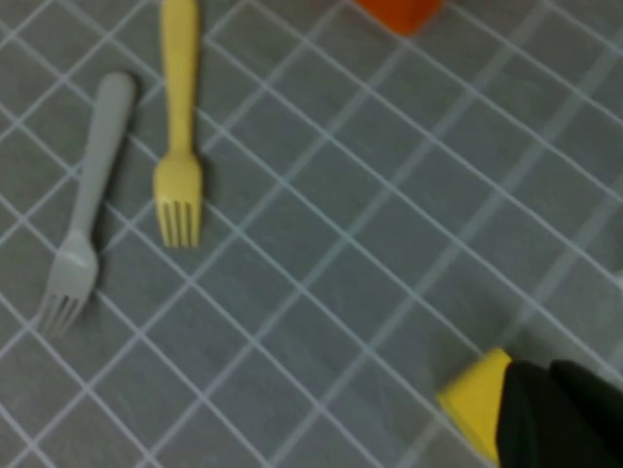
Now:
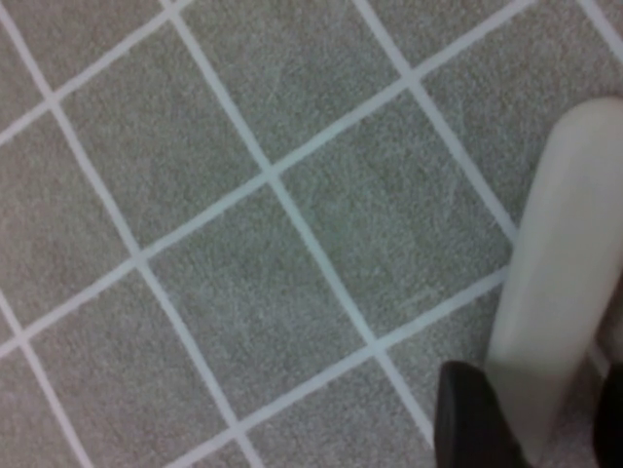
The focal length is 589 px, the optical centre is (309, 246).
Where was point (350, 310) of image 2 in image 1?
[61, 163]
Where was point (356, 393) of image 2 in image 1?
[69, 191]
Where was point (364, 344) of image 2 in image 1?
[68, 173]
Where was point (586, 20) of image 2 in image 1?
[122, 54]
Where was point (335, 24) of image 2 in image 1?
[38, 70]
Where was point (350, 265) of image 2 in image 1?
[58, 147]
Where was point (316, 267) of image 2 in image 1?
[45, 152]
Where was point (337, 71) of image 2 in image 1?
[41, 85]
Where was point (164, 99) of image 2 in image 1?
out of view
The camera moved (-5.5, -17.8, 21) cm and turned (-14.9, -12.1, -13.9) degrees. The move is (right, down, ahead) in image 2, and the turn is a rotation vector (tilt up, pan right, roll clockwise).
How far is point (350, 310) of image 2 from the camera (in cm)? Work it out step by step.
Same point in image 1: (61, 163)
Lens distortion: small
With the camera's turn undone = (61, 163) rotated by (14.9, 12.1, 13.9) degrees = (228, -37)
Disparity in y = -37 - 310 = -347 px
Pixels from centre = -37 - 246 = -283 px
Depth = (focal length · move down - pixels from centre · move ahead) / disparity = (589 · (-17.8) - (-283) · 21) / (-347) = (-10484.2 - (-5943)) / (-347) = -4541.2 / (-347) = 13.1 cm
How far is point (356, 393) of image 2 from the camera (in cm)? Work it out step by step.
Same point in image 1: (69, 191)
Lens distortion: small
With the camera's turn undone = (69, 191) rotated by (14.9, 12.1, 13.9) degrees = (231, -5)
Disparity in y = -5 - 393 = -398 px
Pixels from centre = -5 - 246 = -251 px
Depth = (focal length · move down - pixels from centre · move ahead) / disparity = (589 · (-17.8) - (-251) · 21) / (-398) = (-10484.2 - (-5271)) / (-398) = -5213.2 / (-398) = 13.1 cm
